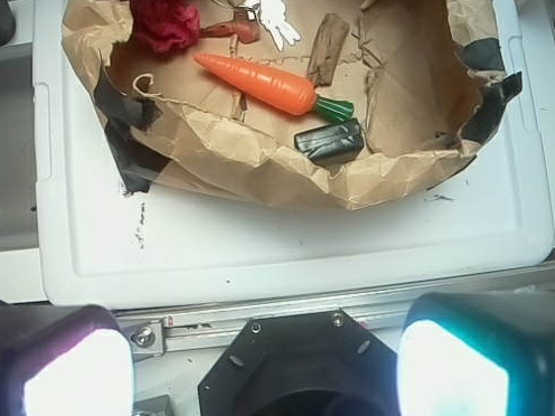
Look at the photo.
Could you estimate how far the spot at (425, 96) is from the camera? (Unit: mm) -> roughly 297 millimeters
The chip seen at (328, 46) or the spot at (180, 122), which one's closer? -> the spot at (180, 122)
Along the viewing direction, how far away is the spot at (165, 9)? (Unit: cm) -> roughly 26.7 centimeters
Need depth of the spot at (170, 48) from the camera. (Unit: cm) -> roughly 29.3 centimeters
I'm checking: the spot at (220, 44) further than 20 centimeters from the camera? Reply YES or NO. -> YES
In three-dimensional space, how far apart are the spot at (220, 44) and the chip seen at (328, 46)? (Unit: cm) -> roughly 8.9 centimeters
